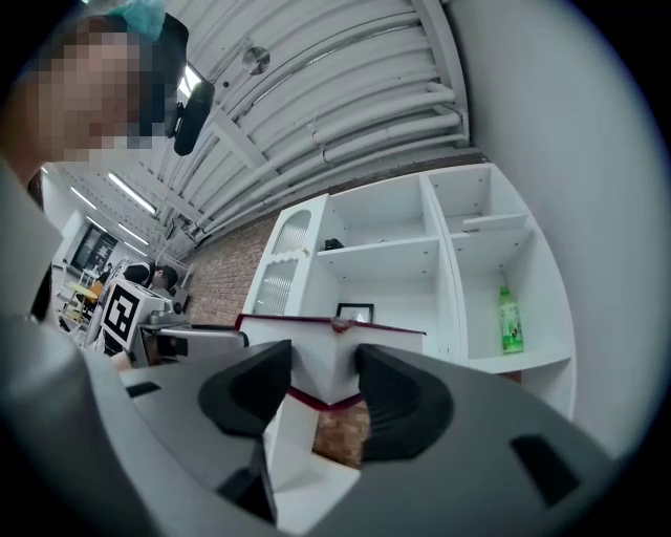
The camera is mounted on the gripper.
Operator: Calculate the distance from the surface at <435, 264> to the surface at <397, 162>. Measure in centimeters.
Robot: Measured point to point, the surface at <435, 264> and the surface at <397, 162> are 103.2cm apart.
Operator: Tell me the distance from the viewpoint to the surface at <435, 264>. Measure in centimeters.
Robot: As far as I can tell, the surface at <435, 264> is 44.4cm from the camera.
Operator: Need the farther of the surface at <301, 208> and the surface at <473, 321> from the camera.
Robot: Between the surface at <301, 208> and the surface at <473, 321>, the more distant from the lens is the surface at <301, 208>.
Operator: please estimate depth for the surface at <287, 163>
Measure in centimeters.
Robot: The camera is separated from the surface at <287, 163> by 144.0cm.
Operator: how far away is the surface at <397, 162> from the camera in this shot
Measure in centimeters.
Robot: The distance from the camera to the surface at <397, 162> comes out to 105.1cm.
